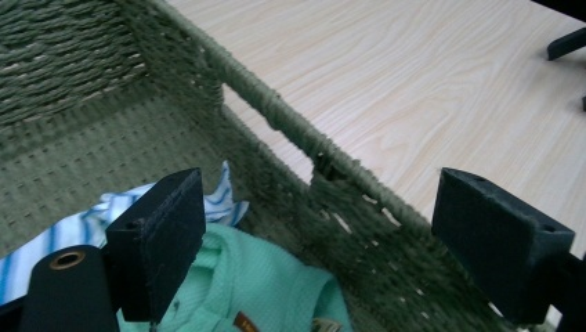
Guess how far the blue-and-white striped cloth at 90,220 is from the lens. Report lengths in centimetres. Round it. Don't use digits.
Answer: Fifteen centimetres.
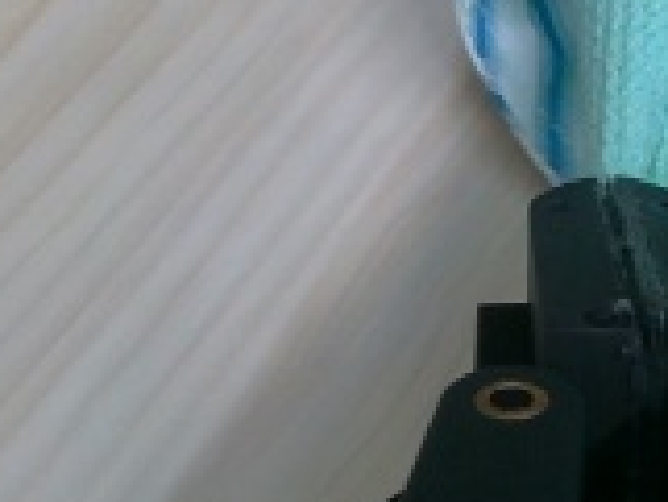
Guess how far point 595,358 is from the lens. Report lengths in centimetres. Round it. Don't use digits.
Answer: Eight centimetres.
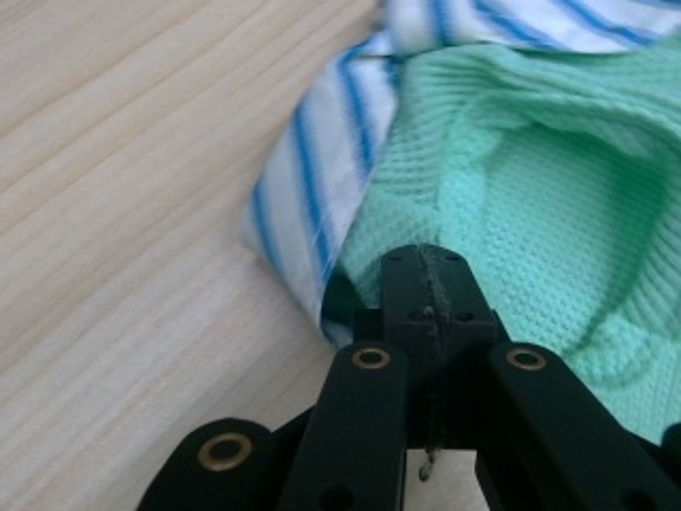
Guess how far the striped blue-and-white collar at 318,160 is from the lens. Report lengths in centimetres. Round it. Don't use digits.
Answer: Eleven centimetres.
